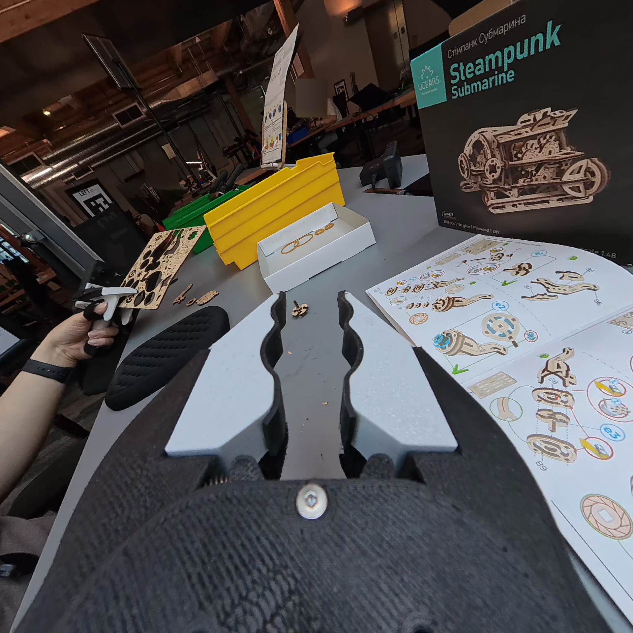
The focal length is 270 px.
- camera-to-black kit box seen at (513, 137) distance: 20.8 centimetres
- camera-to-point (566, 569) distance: 4.5 centimetres
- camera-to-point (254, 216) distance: 50.1 centimetres
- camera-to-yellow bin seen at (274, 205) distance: 50.8 centimetres
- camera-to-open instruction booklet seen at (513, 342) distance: 17.7 centimetres
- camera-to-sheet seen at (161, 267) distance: 46.1 centimetres
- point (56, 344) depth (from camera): 46.0 centimetres
